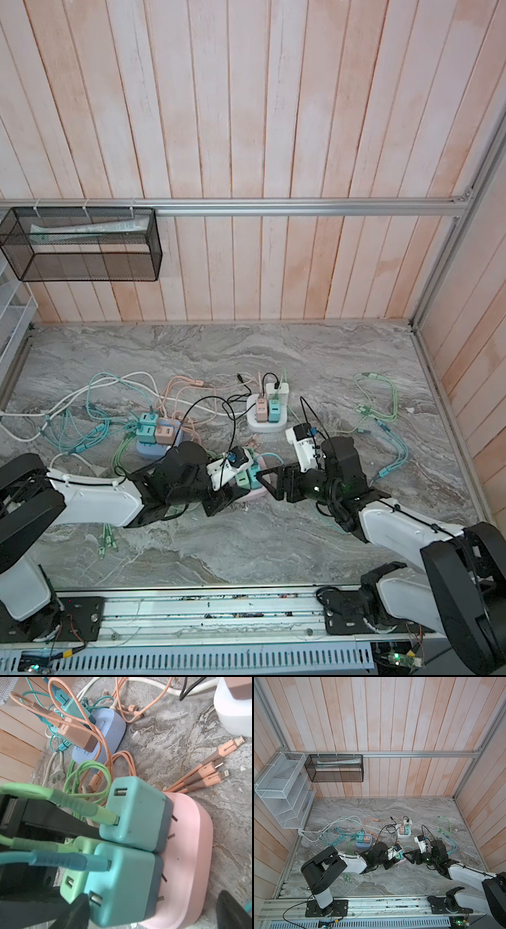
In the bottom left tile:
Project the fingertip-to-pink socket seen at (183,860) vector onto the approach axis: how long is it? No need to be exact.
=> 3 cm
